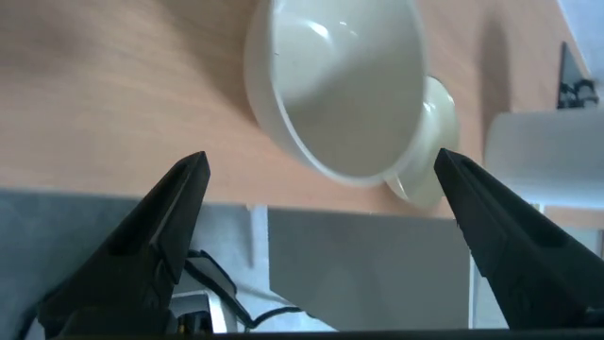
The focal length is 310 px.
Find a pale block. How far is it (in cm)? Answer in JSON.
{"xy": [543, 142], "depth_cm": 43.0}
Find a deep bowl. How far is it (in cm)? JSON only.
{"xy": [349, 85], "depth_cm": 23.9}
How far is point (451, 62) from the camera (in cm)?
40.3
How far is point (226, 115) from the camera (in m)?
0.19
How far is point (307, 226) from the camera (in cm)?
85.1
